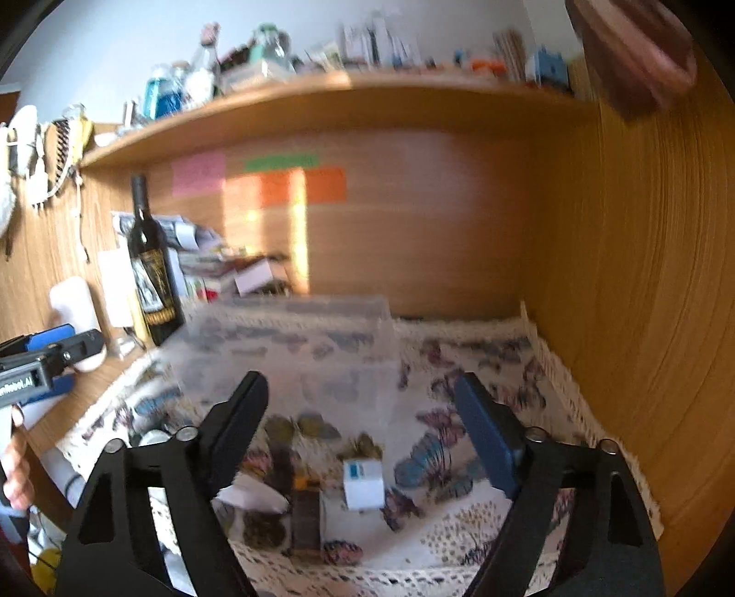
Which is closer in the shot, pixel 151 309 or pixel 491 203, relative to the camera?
pixel 151 309

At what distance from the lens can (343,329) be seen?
0.452 meters

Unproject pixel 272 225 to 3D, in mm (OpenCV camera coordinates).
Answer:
(-165, -147, 491)

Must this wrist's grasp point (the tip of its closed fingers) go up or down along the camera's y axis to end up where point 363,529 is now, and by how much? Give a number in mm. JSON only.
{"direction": "down", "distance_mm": 132}

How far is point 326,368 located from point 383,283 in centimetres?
28.2

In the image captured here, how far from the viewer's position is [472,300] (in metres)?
0.494

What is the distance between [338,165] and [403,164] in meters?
0.108

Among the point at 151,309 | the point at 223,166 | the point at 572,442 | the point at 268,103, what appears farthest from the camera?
the point at 223,166

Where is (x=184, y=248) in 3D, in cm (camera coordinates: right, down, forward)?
(-30.8, -9.9, 41.8)

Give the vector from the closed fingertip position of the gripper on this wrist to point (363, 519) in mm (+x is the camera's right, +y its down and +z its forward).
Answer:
(1, 129, 43)

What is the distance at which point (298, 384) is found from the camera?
0.266 m

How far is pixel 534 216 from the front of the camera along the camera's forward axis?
0.376m

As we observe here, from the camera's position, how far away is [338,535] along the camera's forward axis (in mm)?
158

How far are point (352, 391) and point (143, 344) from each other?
0.413 meters

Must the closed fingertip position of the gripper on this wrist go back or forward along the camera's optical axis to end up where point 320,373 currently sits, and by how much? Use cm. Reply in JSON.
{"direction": "forward", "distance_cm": 12.7}

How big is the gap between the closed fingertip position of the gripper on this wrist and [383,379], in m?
0.133

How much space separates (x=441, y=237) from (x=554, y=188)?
212mm

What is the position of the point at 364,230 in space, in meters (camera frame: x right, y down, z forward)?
(0.005, -0.127, 0.477)

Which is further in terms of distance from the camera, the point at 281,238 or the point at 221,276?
the point at 281,238

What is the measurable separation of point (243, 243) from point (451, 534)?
0.549 meters

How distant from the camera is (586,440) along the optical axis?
0.196m

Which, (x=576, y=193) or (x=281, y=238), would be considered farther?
(x=281, y=238)

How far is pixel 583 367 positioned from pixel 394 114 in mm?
391

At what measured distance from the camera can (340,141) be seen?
1.369 feet

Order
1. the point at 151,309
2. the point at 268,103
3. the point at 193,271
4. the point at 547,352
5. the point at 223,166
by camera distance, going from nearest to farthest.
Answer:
the point at 268,103, the point at 547,352, the point at 151,309, the point at 193,271, the point at 223,166

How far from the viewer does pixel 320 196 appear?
46.1 cm

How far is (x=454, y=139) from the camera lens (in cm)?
39.0
